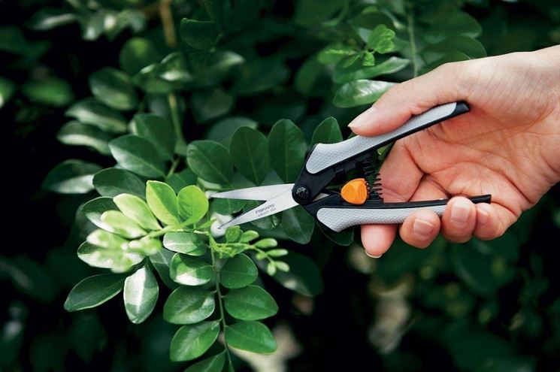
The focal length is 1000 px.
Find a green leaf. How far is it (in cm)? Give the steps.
Location: (368, 71)
Edges: (332, 77), (410, 62)
Size in pixels = √((410 - 332)² + (77 - 62)²) = 79 px
Physical size ≈ 4.7 cm
Distance = focal length × physical size / size in pixels = 1000 × 4.7 / 79 = 59.5 cm
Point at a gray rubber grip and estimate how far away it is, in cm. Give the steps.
Location: (367, 143)
Edges: (305, 167), (455, 107)
Size in pixels = √((455 - 305)² + (167 - 107)²) = 162 px
Physical size ≈ 9.2 cm
Distance = focal length × physical size / size in pixels = 1000 × 9.2 / 162 = 56.8 cm
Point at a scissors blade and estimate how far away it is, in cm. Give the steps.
Location: (255, 192)
Edges: (212, 197), (293, 186)
Size in pixels = √((293 - 212)² + (197 - 186)²) = 82 px
Physical size ≈ 4.7 cm
Distance = focal length × physical size / size in pixels = 1000 × 4.7 / 82 = 57.3 cm
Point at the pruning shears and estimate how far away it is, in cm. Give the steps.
Location: (352, 192)
Edges: (221, 226), (467, 111)
Size in pixels = √((467 - 221)² + (226 - 111)²) = 272 px
Physical size ≈ 15.6 cm
Distance = focal length × physical size / size in pixels = 1000 × 15.6 / 272 = 57.4 cm
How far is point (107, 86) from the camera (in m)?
0.653
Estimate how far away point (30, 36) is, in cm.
66.5
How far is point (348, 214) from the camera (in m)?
0.576
